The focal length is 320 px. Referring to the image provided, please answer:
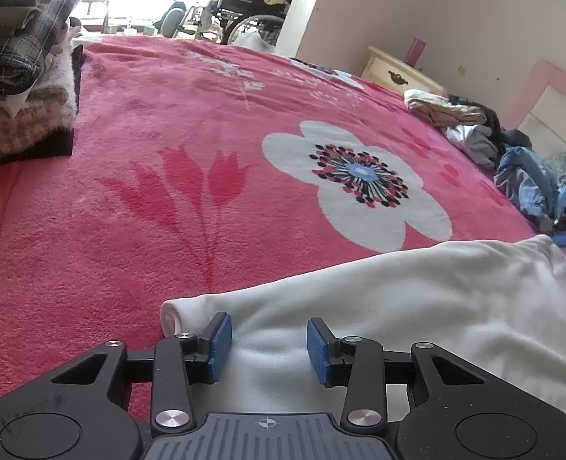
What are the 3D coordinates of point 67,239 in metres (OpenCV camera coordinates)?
(-0.129, 0.004, 0.165)

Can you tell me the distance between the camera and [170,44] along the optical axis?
20.21 inches

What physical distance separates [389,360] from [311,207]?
19.2 centimetres

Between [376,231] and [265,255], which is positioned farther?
[376,231]

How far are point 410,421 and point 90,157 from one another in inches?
10.75

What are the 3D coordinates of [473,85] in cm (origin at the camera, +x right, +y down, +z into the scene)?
(105.3, -80.9, 144.3)

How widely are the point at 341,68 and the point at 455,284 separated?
172.6 centimetres

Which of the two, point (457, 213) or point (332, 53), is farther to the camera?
point (332, 53)

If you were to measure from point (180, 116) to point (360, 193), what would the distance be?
0.209m

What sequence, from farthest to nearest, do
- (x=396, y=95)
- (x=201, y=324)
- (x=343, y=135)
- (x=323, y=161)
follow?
(x=396, y=95) > (x=343, y=135) > (x=323, y=161) > (x=201, y=324)

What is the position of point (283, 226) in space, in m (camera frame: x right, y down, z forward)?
(0.000, -0.002, 0.244)

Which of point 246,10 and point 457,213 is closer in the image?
point 457,213

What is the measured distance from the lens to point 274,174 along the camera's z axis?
29.6 cm

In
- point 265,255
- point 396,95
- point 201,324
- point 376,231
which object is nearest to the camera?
point 201,324

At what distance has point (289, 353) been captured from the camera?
0.461 feet

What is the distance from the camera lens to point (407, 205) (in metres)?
0.342

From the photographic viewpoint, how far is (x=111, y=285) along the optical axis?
0.157 meters

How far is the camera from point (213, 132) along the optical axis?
1.062 ft

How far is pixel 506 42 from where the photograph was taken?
3.897ft

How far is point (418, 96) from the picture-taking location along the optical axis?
806mm

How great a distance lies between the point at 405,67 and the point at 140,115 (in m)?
1.463

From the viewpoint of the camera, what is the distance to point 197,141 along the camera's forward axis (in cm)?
30.0

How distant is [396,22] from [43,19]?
1905 mm
